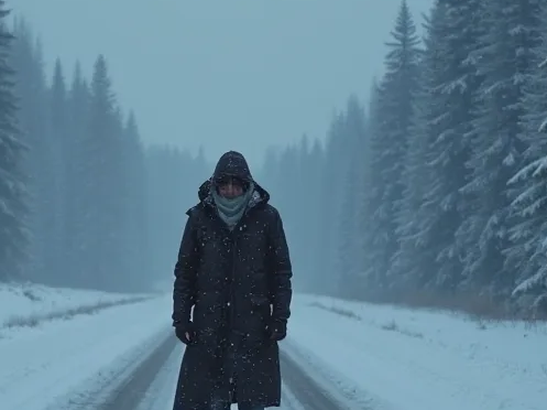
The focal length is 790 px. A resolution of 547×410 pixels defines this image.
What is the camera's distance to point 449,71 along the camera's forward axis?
3650 centimetres

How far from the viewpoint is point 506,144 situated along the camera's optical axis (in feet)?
102

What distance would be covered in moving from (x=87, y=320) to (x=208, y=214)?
20431mm

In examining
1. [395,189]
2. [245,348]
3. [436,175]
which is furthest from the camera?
[395,189]

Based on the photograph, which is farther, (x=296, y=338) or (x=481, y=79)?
(x=481, y=79)

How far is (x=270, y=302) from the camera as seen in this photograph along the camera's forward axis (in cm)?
670

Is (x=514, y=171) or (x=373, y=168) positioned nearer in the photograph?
(x=514, y=171)

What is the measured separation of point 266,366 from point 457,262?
31103mm

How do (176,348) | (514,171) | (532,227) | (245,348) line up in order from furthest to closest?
(514,171), (532,227), (176,348), (245,348)

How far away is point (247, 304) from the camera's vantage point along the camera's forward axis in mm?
6603

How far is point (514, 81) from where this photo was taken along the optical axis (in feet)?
99.5

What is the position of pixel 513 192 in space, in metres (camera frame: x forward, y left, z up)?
(28.25, -8.35, 0.45)

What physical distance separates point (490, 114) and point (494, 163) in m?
1.96

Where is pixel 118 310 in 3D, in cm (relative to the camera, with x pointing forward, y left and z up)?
(3467, 684, -462)

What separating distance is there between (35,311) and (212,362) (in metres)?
22.6

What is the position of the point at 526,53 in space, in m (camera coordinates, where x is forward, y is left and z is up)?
(31.15, -9.73, 5.84)

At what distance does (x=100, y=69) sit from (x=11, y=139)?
2969cm

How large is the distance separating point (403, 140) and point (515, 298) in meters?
24.2

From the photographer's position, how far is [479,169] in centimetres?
3182

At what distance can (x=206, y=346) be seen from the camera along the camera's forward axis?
669 centimetres

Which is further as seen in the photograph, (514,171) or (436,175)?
(436,175)

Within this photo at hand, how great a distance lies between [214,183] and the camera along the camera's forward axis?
6594 mm

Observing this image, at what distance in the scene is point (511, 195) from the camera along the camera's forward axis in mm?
30331
